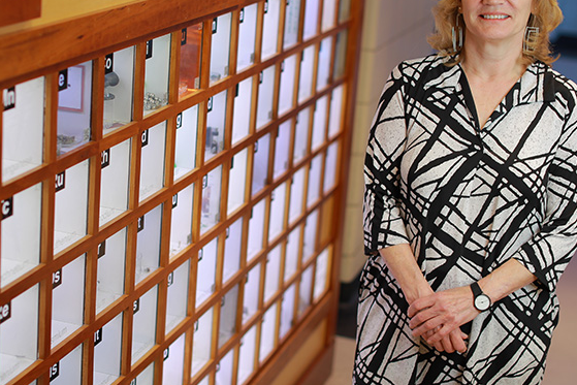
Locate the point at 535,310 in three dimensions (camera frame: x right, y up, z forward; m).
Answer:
(0.50, -0.24, 2.00)

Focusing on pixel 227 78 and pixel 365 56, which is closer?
pixel 227 78

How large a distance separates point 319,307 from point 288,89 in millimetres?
954

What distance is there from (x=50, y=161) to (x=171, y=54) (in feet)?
1.56

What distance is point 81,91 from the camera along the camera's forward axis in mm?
1608

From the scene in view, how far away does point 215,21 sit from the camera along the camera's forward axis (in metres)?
2.13

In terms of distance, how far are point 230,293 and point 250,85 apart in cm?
54

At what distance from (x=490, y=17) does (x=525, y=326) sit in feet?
2.04

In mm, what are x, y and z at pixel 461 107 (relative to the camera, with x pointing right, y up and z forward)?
(336, 164, 1909)

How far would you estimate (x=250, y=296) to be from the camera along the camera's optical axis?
2.71 m

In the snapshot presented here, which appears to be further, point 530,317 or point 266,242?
point 266,242

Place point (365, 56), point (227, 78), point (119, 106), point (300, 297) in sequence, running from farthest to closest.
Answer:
point (365, 56)
point (300, 297)
point (227, 78)
point (119, 106)

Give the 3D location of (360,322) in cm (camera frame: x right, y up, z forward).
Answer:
(16, -28, 213)

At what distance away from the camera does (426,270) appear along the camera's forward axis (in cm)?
196

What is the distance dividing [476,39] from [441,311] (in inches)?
21.1

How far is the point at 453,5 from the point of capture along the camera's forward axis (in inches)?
78.6

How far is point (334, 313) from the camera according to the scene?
360 cm

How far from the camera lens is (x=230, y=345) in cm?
256

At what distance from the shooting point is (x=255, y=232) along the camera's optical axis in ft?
8.73

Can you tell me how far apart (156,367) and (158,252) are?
0.26 meters

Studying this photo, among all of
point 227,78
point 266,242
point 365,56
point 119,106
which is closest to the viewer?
point 119,106

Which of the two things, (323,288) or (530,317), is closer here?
(530,317)

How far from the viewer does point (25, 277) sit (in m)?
1.50
